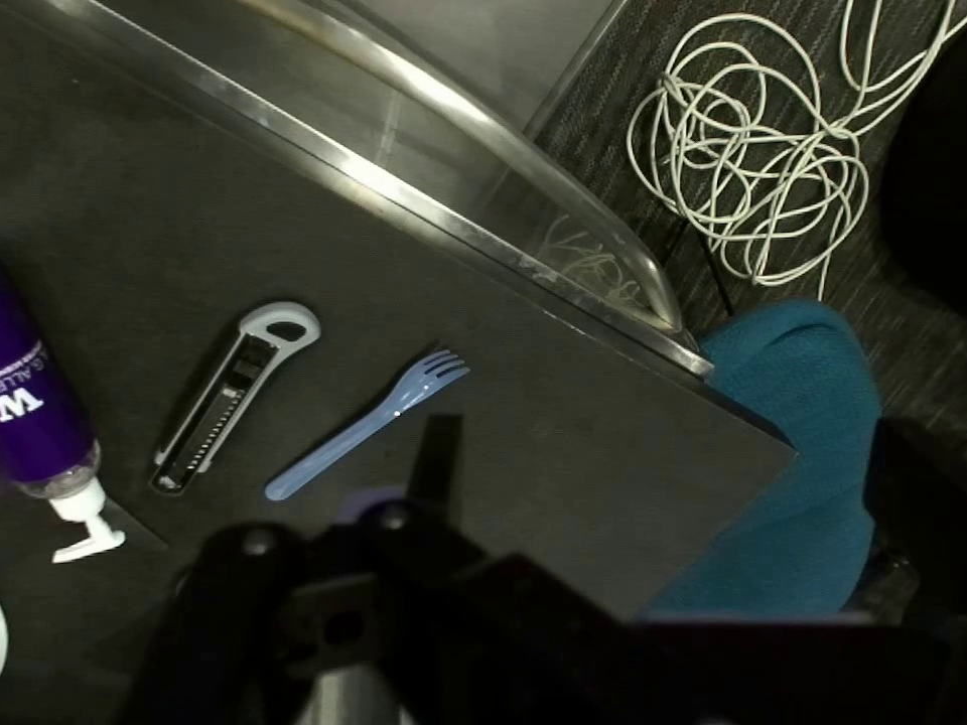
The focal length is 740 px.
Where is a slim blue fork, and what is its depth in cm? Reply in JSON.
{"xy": [370, 428], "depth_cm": 48.5}
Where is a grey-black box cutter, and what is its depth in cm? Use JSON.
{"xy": [234, 399], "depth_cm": 44.3}
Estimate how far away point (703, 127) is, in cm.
132.4
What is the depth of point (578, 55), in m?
1.221
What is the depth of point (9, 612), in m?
0.512
